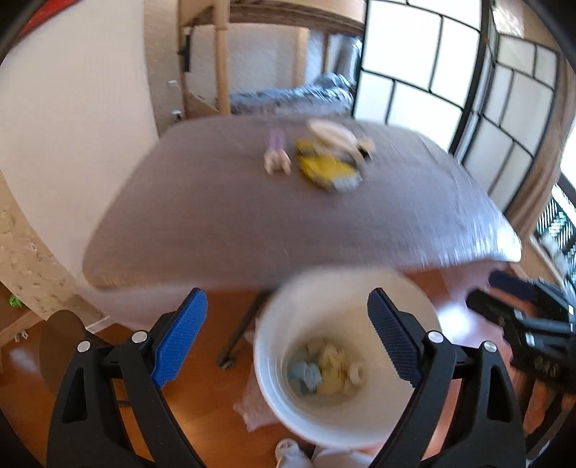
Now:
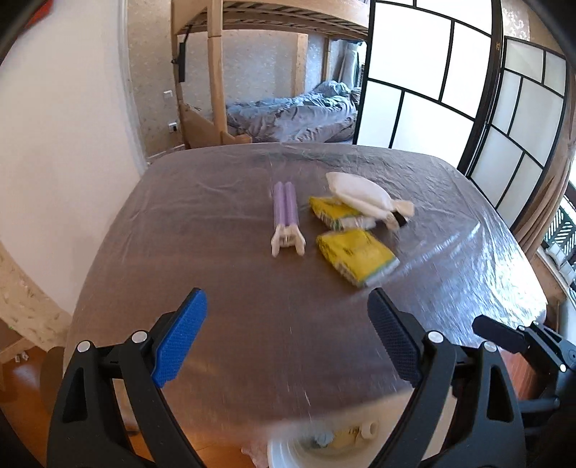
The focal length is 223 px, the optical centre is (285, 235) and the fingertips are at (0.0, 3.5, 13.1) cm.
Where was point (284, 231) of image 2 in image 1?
[275, 153]
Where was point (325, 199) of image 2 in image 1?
[306, 138]
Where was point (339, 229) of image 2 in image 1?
[315, 156]
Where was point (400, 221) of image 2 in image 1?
[364, 155]
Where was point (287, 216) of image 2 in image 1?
[278, 147]
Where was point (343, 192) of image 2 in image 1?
[317, 128]
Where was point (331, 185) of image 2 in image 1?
[310, 127]
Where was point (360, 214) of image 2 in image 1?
[331, 147]
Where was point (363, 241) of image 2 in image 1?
[332, 162]
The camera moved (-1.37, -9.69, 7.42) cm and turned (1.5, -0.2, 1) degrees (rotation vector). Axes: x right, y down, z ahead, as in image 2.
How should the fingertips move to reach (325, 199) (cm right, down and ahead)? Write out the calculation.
Match in image 1: (306, 138)
Lens distortion: too large to triangulate
Depth by eye ≈ 25.2 cm
Right of the camera ≈ 4.6 cm
Down from the camera ≈ -4.2 cm
From the fingertips = (right, down, depth) − fingertips = (4.6, -4.2, 25.2) − (0.0, 3.5, 13.1) = (4.6, -7.7, 12.1) cm
Would closing now pinch that exact spot? no
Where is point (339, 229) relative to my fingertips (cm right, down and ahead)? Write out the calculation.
Match in image 1: (315, 156)
Lens distortion: too large to triangulate
Depth by eye ≈ 22.1 cm
Right of the camera = (x − centre x) × depth / focal length = (339 − 285) × 22.1 / 223 = 5.4 cm
Down from the camera = (y − centre y) × depth / focal length = (229 − 235) × 22.1 / 223 = -0.6 cm
From the fingertips = (right, down, depth) − fingertips = (5.4, -0.6, 22.1) − (0.0, 3.5, 13.1) = (5.4, -4.1, 9.0) cm
Would closing now pinch that exact spot? no
